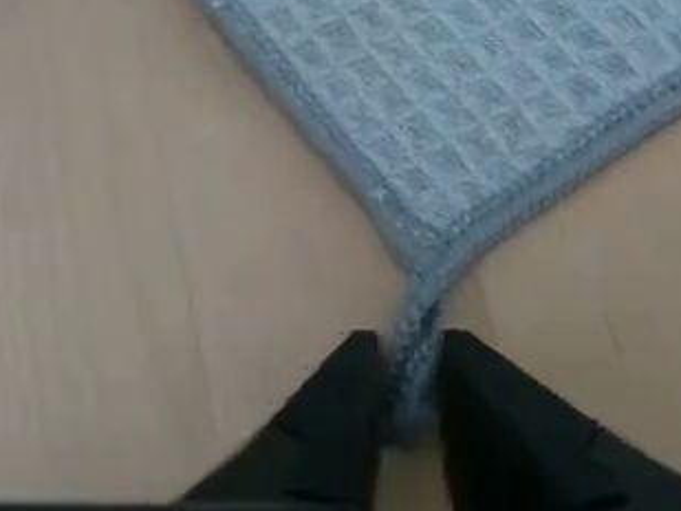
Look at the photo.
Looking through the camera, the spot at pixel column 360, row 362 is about 9.3 cm away.
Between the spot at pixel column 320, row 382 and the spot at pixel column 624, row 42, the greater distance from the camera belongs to the spot at pixel column 624, row 42.
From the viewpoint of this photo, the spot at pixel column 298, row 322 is 11.1 cm away.
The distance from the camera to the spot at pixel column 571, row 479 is 6.3 cm.
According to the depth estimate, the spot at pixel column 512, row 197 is 11.2 cm from the camera.
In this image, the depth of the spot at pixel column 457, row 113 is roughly 11.6 cm.
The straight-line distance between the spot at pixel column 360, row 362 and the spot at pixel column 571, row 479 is 3.6 cm.
